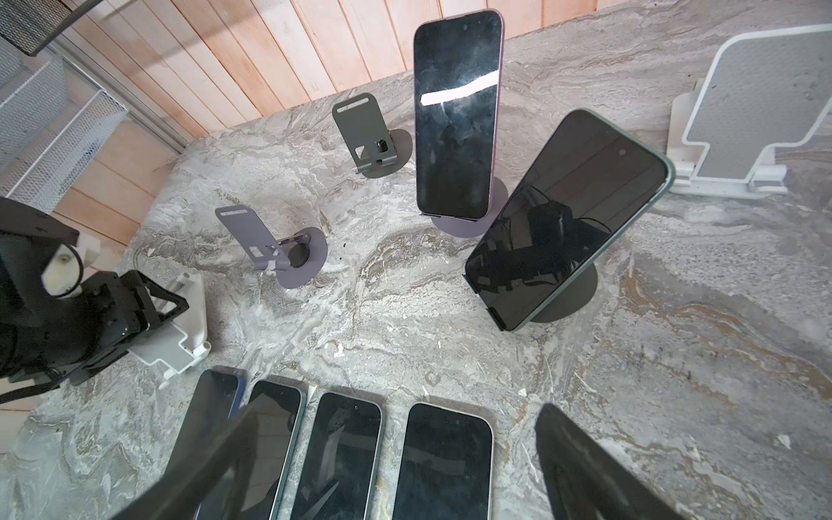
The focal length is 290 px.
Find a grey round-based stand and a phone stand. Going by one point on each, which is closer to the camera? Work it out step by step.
Grey round-based stand: at (579, 291), depth ≈ 24.7 cm
Phone stand: at (379, 148), depth ≈ 37.4 cm
Compare the depths: 24.7 < 37.4
Closer: grey round-based stand
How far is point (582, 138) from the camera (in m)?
0.18
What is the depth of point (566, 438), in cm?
7.7
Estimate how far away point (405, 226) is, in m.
0.35
